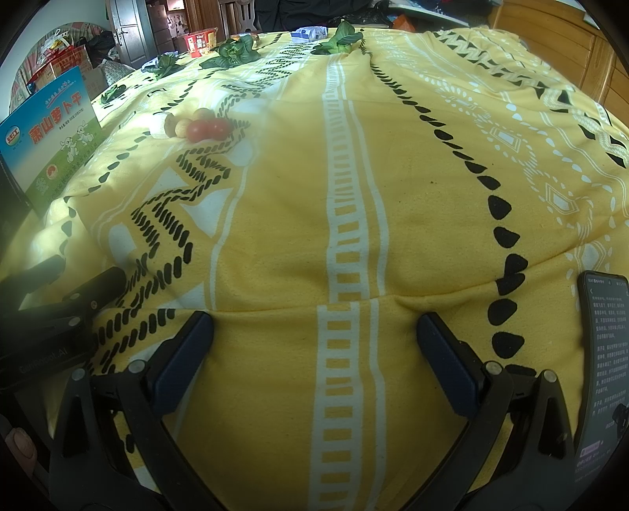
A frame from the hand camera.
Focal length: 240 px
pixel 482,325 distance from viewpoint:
84 mm
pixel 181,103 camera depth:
262 mm
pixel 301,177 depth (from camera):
142 mm
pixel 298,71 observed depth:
288 mm
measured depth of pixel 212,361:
85 mm
